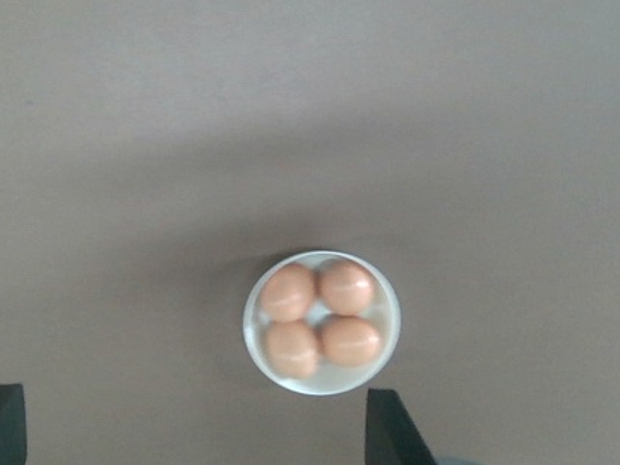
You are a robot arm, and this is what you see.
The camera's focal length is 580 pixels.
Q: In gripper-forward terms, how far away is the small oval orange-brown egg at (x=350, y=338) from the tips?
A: Around 11.2 in
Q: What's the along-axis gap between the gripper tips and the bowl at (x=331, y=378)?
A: Around 11.5 in
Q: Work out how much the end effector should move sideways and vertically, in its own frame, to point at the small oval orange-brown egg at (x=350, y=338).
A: Right: 4.0 in, down: 3.6 in
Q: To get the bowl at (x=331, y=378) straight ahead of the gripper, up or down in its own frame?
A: Down
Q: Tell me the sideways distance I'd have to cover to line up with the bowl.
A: Right: 3.4 in
